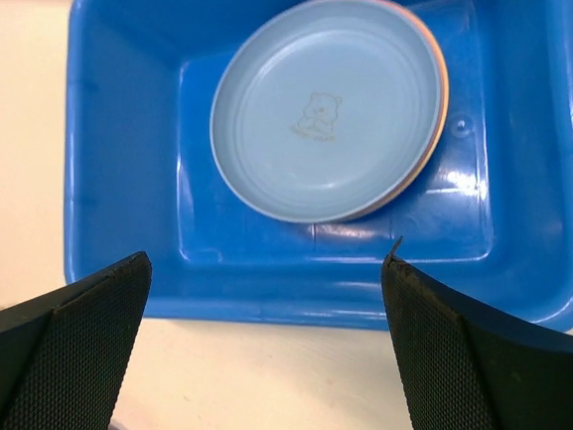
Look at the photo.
The depth at the spot at (281, 243) is 0.395 m.
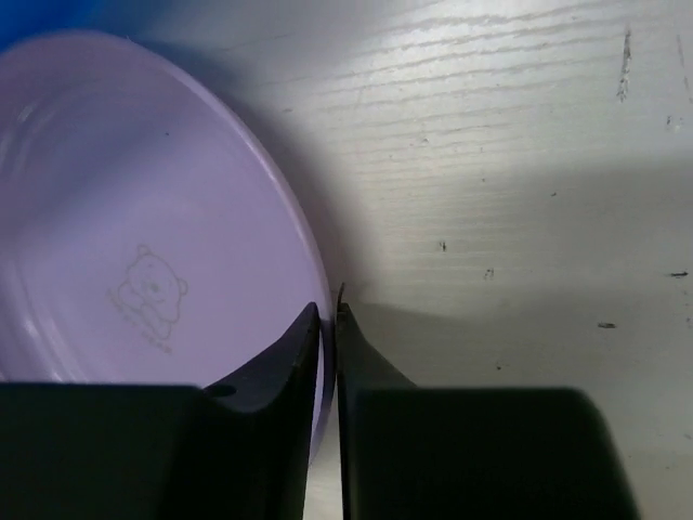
The depth at the spot at (182, 155) is 0.151 m.
